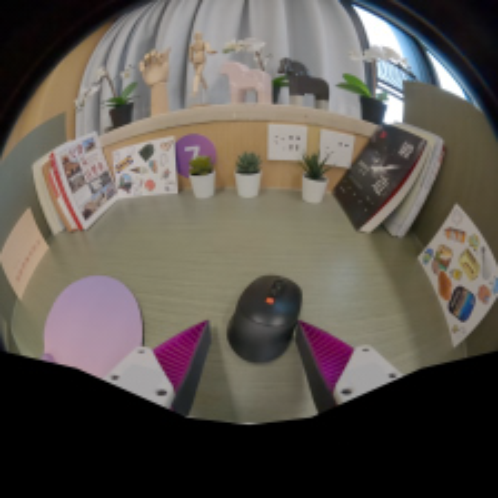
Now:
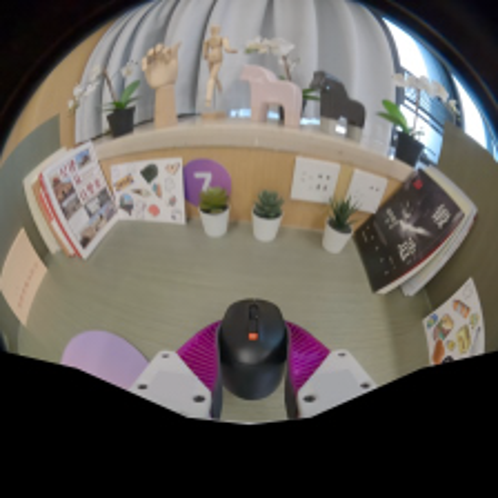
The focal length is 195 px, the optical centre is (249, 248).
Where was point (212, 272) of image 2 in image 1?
[200, 220]
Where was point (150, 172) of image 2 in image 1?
[147, 151]
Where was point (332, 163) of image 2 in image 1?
[300, 126]
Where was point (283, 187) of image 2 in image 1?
[260, 150]
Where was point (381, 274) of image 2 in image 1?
[361, 213]
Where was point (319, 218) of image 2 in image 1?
[296, 177]
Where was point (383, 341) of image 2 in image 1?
[375, 269]
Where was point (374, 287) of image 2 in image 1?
[357, 226]
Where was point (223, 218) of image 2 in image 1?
[210, 180]
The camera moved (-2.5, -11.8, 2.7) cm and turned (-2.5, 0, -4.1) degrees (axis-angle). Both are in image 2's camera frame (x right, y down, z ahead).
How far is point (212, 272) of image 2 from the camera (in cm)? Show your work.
Match in image 1: (200, 220)
Lens distortion: small
Corrected for the turn = (200, 220) rotated by (2.5, 0, 4.1) degrees = (202, 208)
Parallax in y = 208 - 272 = -64 px
Pixels from centre = 208 - 248 = -40 px
Depth = (focal length · move down - pixels from centre · move ahead) / parallax = (195 · (-11.8) - (-40) · 2.7) / (-64) = (-2301 - (-108)) / (-64) = -2193 / (-64) = 34.3 cm
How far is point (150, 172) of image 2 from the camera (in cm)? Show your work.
Match in image 1: (147, 151)
Lens distortion: too large to triangulate
Depth ≈ 36.9 cm
